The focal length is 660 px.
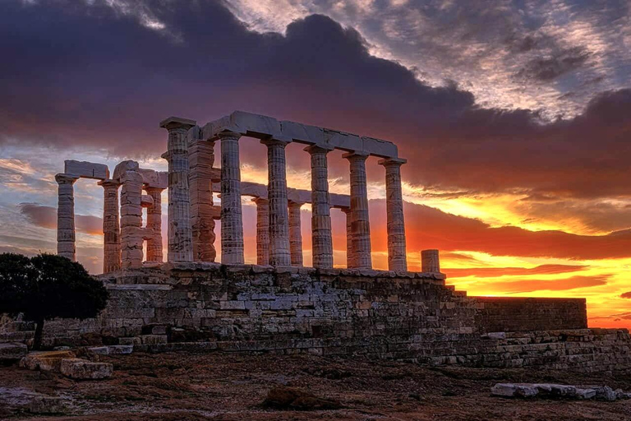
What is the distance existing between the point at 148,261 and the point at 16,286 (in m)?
14.8

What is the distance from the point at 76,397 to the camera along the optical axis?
437 inches

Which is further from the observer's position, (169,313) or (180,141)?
(180,141)

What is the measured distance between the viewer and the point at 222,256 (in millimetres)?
27328

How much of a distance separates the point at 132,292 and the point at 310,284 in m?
7.60

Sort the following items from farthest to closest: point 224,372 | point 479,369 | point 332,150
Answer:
1. point 332,150
2. point 479,369
3. point 224,372

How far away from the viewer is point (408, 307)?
29.4 meters

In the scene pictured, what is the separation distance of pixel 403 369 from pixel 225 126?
13.9 meters

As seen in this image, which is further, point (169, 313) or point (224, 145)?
point (224, 145)

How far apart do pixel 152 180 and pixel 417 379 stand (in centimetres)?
2289

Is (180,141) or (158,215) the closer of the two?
(180,141)

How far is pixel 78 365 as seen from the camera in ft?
43.2

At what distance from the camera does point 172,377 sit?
47.9 feet

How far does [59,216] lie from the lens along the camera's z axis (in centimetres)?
3359

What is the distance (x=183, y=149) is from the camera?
2709 centimetres

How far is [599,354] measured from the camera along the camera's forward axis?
105 ft

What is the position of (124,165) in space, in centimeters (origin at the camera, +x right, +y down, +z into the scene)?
(-996, -234, 3456)

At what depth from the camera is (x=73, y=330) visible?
811 inches

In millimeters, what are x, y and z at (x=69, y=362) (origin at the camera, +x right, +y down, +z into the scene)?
(-5050, 3111, 13602)

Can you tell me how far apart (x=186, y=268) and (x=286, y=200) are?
7.51 meters

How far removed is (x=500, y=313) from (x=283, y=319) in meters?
15.3

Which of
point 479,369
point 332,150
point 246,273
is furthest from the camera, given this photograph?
point 332,150

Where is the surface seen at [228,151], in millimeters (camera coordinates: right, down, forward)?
(-3633, -2462, 27781)
